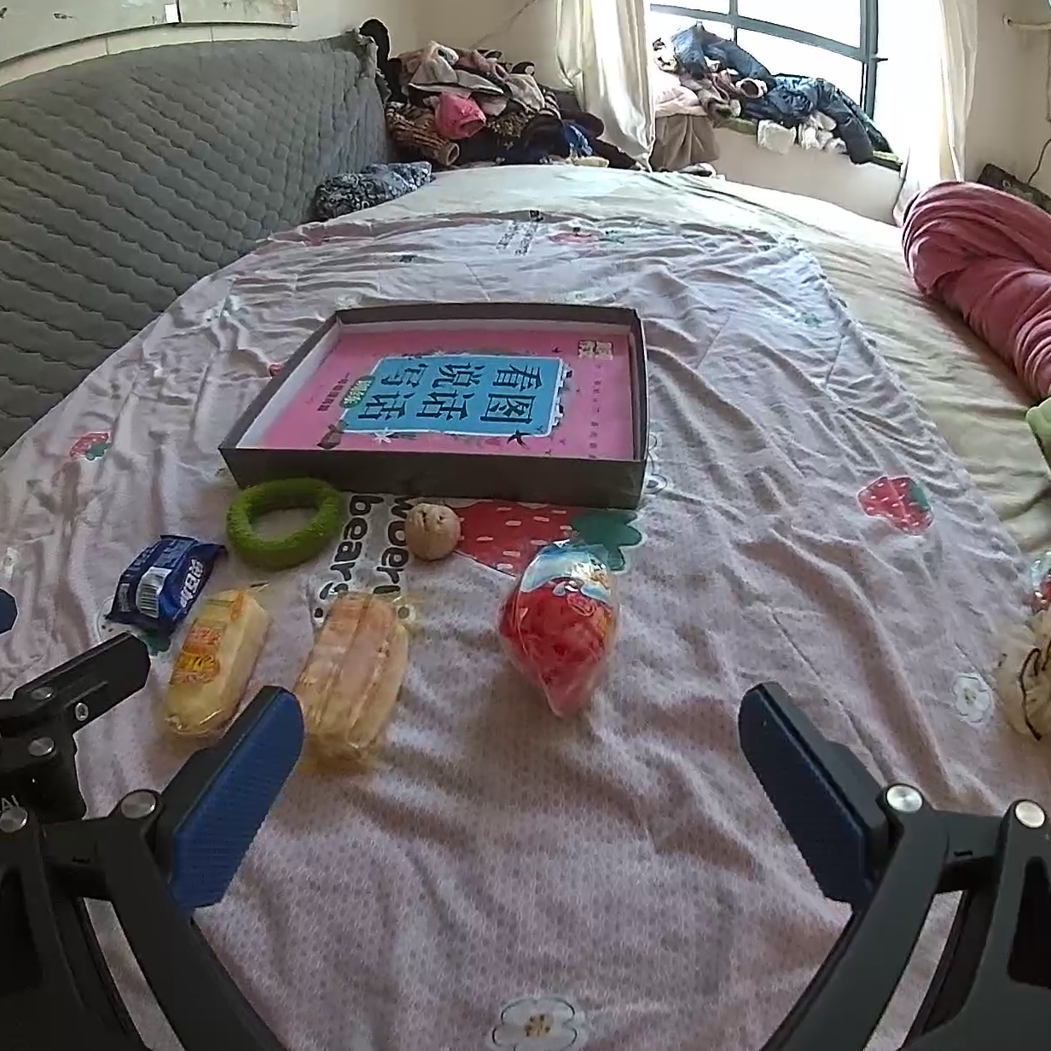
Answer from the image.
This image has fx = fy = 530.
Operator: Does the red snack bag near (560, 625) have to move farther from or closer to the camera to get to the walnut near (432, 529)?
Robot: farther
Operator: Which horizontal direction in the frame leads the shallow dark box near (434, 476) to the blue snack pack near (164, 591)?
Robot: left
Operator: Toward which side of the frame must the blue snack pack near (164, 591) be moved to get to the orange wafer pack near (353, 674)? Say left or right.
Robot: right
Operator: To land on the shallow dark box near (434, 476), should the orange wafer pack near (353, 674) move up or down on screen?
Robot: up
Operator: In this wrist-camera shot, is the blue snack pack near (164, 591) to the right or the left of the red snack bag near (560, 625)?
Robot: left
